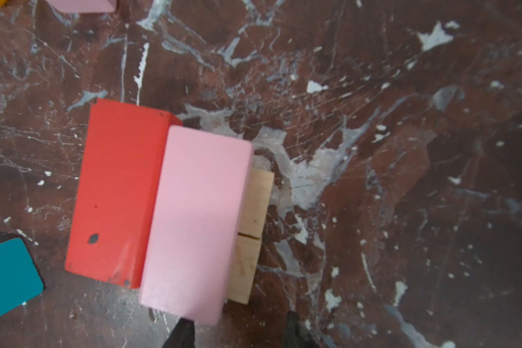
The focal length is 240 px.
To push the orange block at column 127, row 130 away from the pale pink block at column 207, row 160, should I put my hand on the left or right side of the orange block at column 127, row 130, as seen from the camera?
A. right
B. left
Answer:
A. right
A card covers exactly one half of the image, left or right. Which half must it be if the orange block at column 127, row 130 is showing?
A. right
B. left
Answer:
A. right
